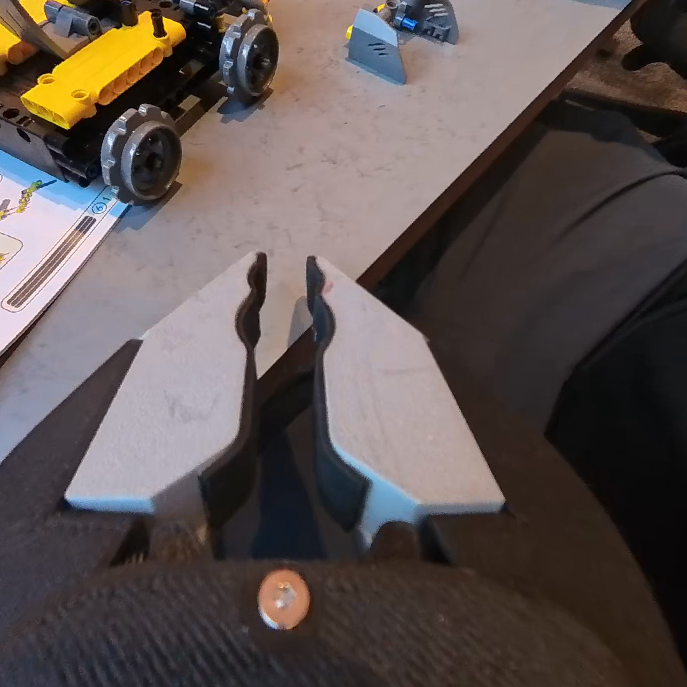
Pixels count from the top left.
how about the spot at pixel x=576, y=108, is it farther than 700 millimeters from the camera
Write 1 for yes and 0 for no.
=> 0
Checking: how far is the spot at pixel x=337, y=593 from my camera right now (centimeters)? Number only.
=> 5.4
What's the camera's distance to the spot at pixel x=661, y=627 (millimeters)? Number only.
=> 62
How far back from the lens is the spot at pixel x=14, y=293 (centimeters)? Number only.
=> 14.7
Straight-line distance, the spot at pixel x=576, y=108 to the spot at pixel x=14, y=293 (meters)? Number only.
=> 0.408
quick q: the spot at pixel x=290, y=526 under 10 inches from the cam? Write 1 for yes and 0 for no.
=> 1
